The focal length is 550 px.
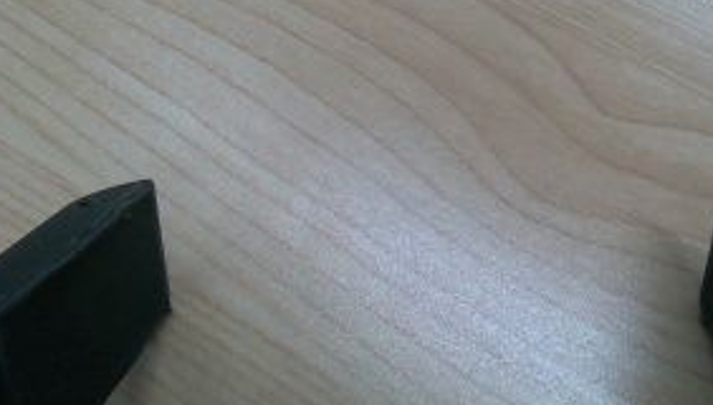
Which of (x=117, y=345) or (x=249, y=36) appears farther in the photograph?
(x=249, y=36)

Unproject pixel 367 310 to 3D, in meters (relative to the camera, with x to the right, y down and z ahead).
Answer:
(0.002, 0.018, 0.096)

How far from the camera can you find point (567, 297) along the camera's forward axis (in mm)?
95

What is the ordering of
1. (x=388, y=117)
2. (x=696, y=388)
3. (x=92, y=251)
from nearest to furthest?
(x=92, y=251), (x=696, y=388), (x=388, y=117)

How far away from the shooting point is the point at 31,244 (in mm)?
67

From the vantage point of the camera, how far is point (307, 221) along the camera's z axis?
4.07 inches

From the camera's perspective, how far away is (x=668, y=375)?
9.0 cm

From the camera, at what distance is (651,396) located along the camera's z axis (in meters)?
0.089

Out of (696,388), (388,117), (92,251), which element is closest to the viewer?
(92,251)

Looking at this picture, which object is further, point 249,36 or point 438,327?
point 249,36

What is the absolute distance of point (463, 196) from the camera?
0.340 ft

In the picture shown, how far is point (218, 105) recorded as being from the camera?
0.375 ft

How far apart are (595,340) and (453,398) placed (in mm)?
26

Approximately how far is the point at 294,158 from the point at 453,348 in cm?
4.6

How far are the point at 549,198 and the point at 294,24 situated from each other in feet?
0.219

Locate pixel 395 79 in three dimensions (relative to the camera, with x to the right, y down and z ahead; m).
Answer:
(0.008, -0.026, 0.115)

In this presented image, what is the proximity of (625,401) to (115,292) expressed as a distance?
0.259 feet

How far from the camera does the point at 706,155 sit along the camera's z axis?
10.4 centimetres

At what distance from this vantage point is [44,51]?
122 millimetres

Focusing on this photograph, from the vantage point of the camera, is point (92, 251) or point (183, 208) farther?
point (183, 208)

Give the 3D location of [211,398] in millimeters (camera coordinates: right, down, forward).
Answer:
(-23, 32, 92)
